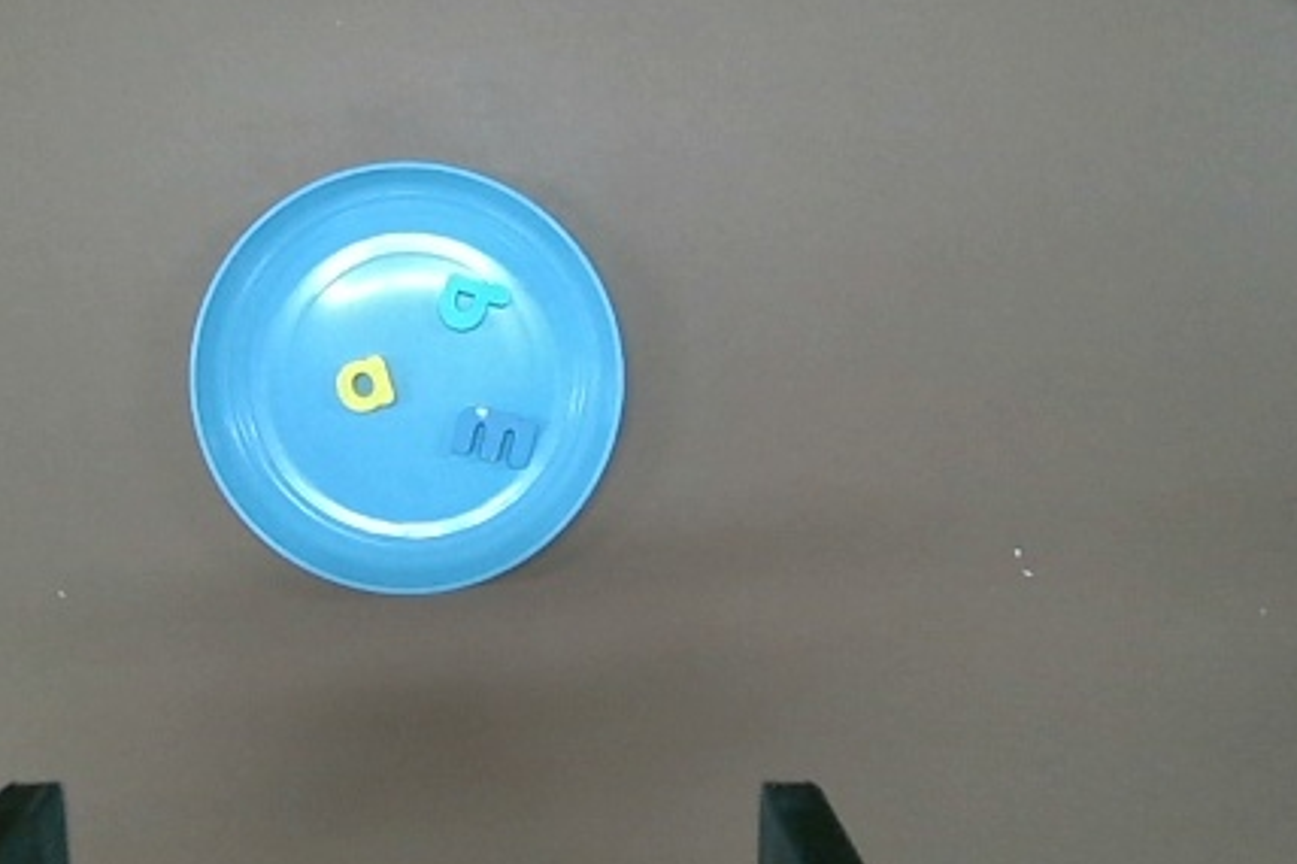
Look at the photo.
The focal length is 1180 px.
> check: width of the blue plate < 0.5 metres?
Yes.
